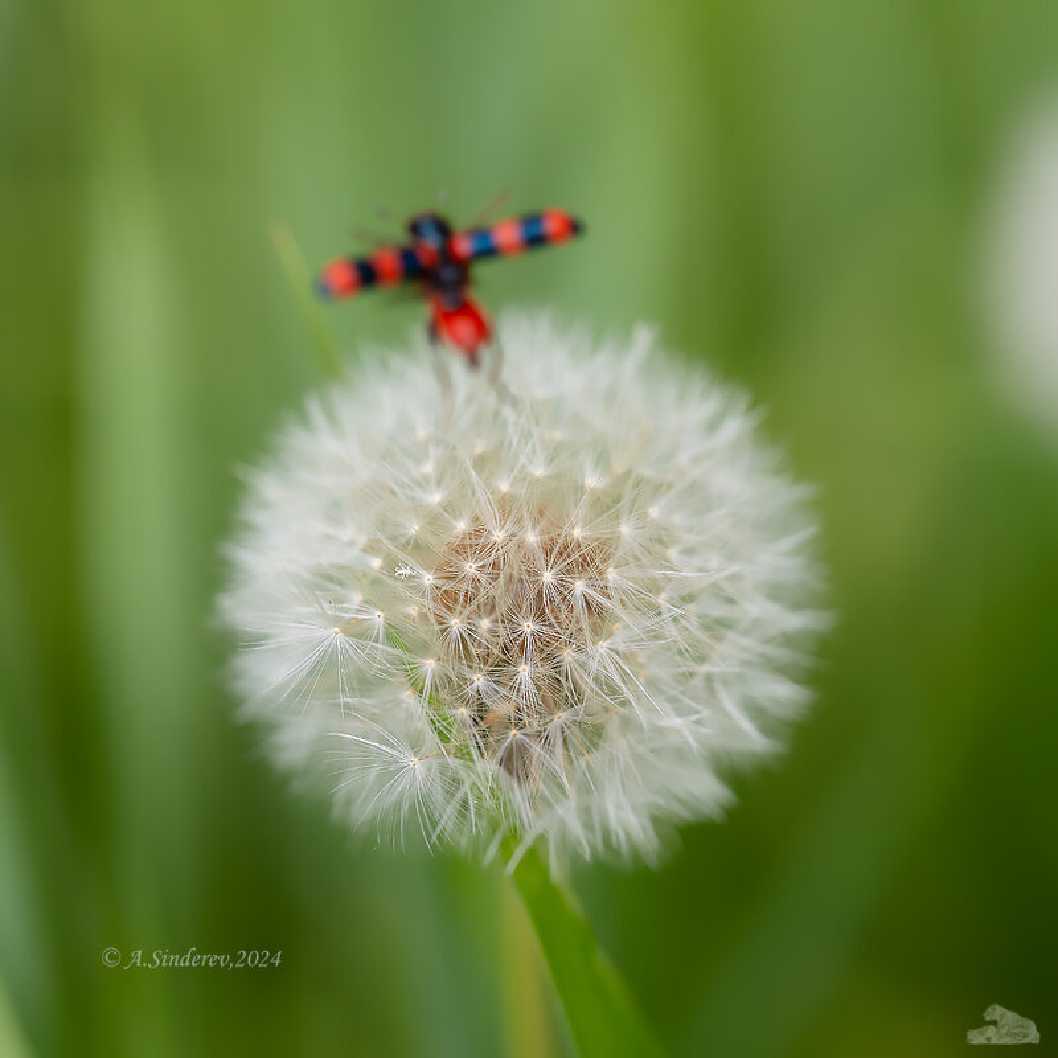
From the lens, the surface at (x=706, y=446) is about 100 mm away.
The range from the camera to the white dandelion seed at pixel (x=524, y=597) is 89 mm.
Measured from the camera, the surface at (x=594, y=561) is 91 mm away.
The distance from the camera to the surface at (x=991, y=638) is 115 mm.
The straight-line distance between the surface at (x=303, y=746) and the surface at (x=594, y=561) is 26 mm.
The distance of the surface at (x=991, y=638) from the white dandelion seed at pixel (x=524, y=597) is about 48 mm.
